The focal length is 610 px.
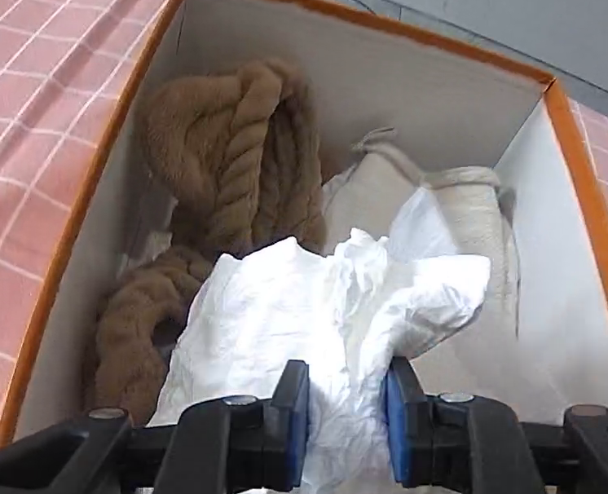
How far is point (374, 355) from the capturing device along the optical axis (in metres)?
0.14

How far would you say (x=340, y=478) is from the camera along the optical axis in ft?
0.45

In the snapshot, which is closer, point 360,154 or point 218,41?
point 218,41

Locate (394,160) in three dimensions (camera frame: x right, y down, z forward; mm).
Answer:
(53, -50, 352)

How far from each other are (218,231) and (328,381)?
142 mm

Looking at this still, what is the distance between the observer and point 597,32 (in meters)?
1.30

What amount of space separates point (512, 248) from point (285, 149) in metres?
0.14

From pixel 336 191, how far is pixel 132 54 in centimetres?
18.6

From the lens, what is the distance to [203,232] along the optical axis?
276 millimetres

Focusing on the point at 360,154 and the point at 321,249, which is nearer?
the point at 321,249

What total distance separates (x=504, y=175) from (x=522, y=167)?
0.064 ft

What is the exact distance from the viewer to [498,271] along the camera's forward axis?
1.048 feet

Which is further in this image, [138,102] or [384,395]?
[138,102]

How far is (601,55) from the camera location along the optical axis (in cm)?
134.6

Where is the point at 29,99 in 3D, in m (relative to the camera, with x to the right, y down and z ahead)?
(-0.179, -0.094, 0.357)

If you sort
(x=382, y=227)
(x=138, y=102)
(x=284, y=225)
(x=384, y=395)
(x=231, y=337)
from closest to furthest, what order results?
(x=384, y=395) < (x=231, y=337) < (x=138, y=102) < (x=284, y=225) < (x=382, y=227)

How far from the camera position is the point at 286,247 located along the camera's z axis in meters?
0.18

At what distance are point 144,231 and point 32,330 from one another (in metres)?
0.15

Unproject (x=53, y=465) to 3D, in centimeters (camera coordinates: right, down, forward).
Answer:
(-3.9, 3.4, 8.4)

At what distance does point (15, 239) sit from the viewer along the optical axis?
0.30 metres

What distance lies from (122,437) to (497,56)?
0.953ft

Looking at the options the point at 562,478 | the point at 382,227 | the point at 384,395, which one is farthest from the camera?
the point at 382,227

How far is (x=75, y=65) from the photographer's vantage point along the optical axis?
386mm
